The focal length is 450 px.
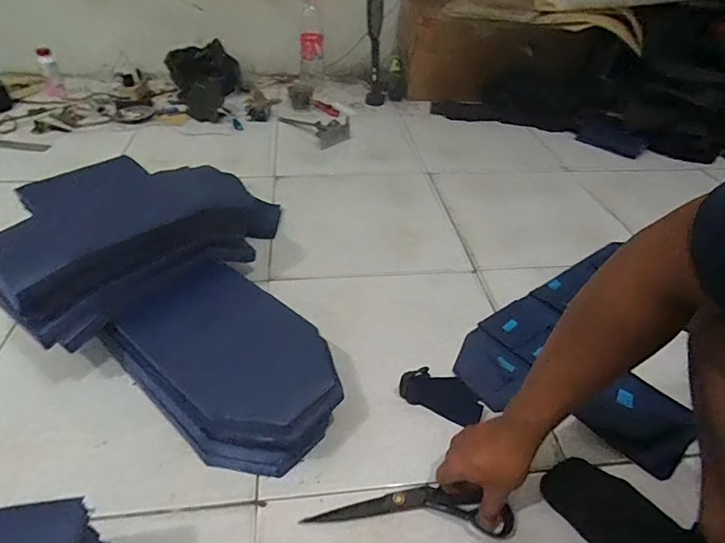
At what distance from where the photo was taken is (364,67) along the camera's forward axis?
5.875 feet

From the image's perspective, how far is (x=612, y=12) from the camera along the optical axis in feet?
4.782

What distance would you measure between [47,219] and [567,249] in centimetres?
97.2

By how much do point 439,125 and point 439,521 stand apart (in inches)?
47.21

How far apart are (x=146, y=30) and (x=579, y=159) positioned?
5.014 feet

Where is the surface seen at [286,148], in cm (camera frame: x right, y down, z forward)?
(-21.5, -35.0, 128.5)

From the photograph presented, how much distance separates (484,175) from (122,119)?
104.9 centimetres

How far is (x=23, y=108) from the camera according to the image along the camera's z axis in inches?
52.67

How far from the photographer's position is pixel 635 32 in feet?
4.967

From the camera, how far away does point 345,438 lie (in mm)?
603

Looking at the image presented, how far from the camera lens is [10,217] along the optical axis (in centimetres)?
88.3

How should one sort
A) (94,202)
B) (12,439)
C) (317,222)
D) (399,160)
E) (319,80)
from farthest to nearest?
(319,80) > (399,160) > (317,222) > (94,202) > (12,439)

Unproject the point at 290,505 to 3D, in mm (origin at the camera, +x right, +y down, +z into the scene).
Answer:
(-85, 279, 538)

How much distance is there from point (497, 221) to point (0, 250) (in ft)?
3.033

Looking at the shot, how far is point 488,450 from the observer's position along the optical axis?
0.477 metres

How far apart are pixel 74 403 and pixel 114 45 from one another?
1.501 meters

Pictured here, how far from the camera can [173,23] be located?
158.1 centimetres

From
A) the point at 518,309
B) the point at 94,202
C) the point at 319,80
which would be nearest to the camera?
the point at 94,202

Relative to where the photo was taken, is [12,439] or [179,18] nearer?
[12,439]

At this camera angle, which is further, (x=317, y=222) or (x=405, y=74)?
(x=405, y=74)

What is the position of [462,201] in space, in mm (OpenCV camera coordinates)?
(239, -166, 1078)

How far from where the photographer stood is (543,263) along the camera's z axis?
0.955 meters

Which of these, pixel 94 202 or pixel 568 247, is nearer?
pixel 94 202
